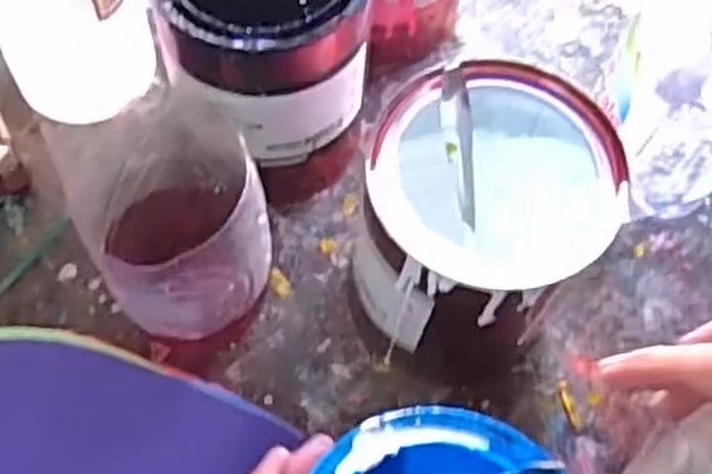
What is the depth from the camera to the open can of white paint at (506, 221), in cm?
42.0
